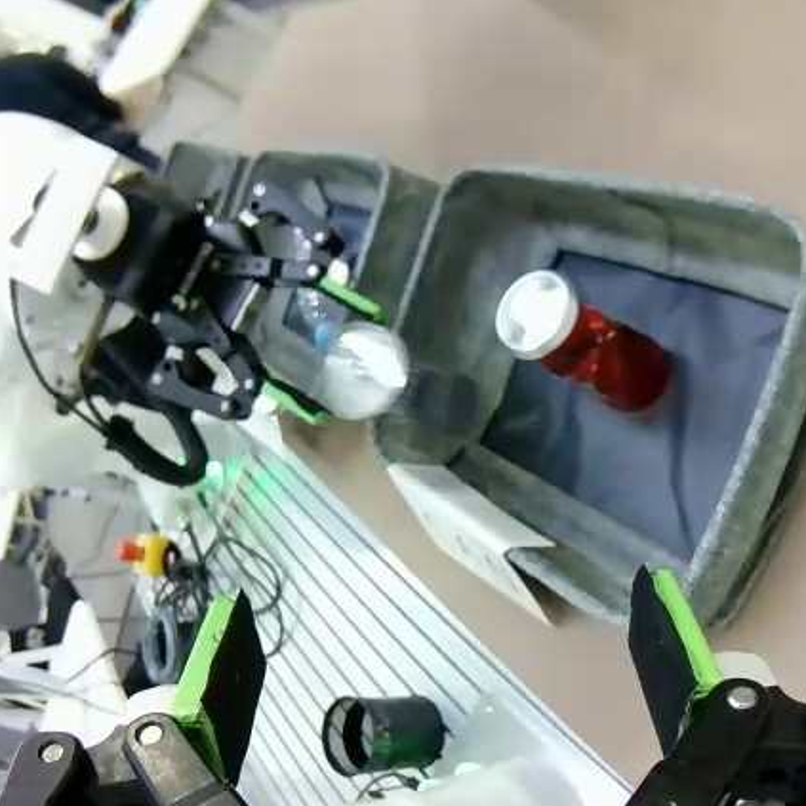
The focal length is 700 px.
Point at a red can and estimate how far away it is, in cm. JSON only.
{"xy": [553, 330], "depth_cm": 35.4}
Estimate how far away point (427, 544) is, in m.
0.56
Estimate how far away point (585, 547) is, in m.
0.44
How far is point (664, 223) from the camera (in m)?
0.39
